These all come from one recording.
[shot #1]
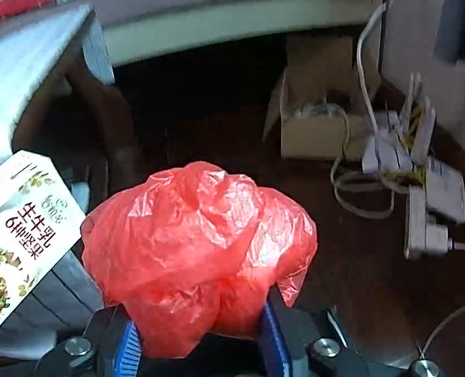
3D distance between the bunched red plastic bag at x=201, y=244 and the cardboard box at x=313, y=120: 70.4cm
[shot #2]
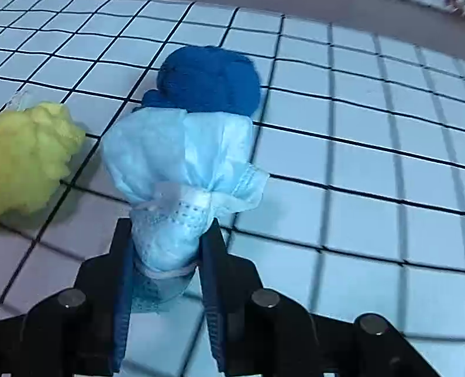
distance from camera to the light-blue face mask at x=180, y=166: 11.2cm
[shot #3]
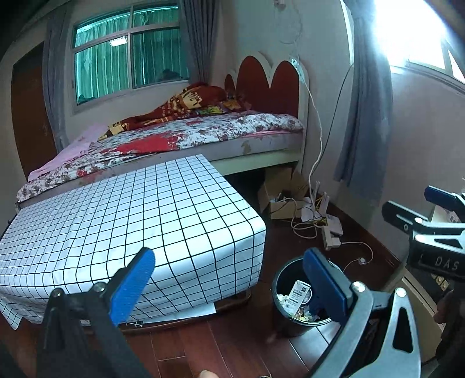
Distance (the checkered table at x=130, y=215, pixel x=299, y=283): 54.4cm
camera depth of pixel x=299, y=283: 48.9cm
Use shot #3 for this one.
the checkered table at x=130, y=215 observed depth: 42.9cm
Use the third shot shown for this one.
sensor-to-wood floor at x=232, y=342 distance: 47.6cm
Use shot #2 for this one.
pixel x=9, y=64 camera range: 25.0cm
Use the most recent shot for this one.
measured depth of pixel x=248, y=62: 129.3cm
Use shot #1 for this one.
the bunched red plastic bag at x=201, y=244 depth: 9.3cm
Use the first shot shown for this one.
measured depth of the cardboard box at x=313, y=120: 75.0cm
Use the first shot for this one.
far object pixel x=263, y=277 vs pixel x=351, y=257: Pixel x=351, y=257
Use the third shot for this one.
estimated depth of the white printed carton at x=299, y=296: 47.0cm
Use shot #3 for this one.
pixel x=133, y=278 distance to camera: 8.5cm
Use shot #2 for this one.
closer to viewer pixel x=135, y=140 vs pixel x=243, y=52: Pixel x=135, y=140
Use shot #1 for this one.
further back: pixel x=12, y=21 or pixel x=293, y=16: Pixel x=293, y=16
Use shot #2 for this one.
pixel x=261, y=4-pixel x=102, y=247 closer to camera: Pixel x=102, y=247
